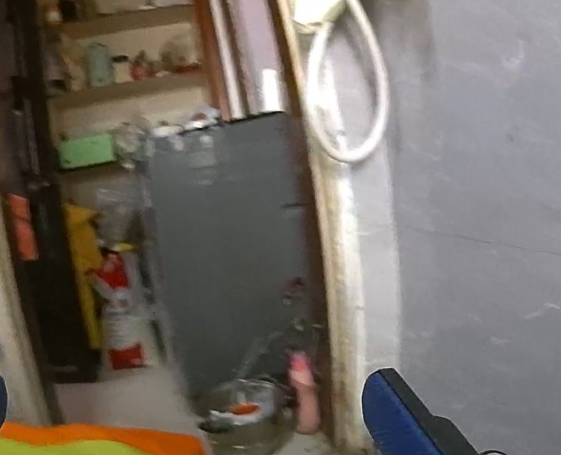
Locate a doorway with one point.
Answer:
(128,173)

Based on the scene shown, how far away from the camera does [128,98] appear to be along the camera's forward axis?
1.978 metres

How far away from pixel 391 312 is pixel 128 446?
700 millimetres

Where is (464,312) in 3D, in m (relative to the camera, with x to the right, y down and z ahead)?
(0.340, 0.146, 0.717)

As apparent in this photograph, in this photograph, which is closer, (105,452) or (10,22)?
(105,452)

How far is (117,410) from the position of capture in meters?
1.283

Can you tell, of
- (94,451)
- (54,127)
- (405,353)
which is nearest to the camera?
(94,451)

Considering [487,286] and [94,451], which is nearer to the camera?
[94,451]

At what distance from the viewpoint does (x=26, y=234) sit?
136.7cm

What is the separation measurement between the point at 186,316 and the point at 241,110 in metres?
1.155

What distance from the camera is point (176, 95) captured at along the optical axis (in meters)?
2.065

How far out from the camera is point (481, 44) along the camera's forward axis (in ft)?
1.830

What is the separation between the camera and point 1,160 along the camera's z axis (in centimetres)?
75.7

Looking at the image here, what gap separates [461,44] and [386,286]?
533 mm

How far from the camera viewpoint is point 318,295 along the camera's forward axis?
1.004 metres

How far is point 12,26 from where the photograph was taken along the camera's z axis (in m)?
1.344

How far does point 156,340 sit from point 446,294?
4.201 ft

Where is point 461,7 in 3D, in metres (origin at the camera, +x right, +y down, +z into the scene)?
(0.304, -0.340, 0.569)
